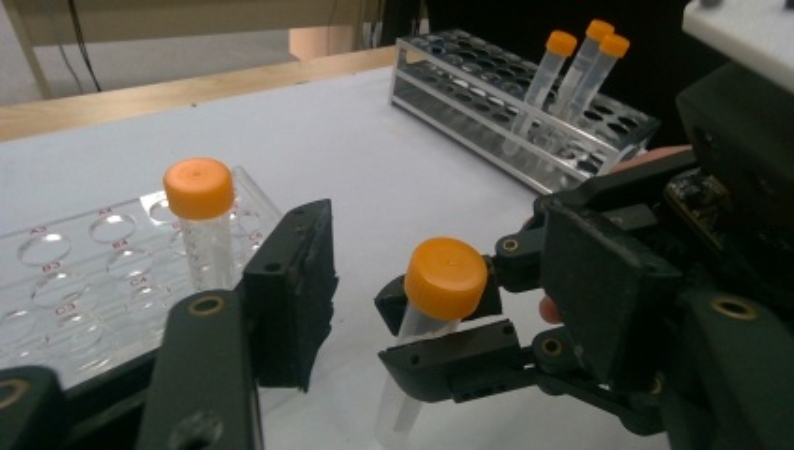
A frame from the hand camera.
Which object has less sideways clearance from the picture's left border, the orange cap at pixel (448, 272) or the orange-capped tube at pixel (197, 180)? the orange-capped tube
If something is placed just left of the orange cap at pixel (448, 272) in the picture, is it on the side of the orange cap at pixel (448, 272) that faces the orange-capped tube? yes
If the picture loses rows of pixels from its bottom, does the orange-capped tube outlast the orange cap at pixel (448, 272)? yes
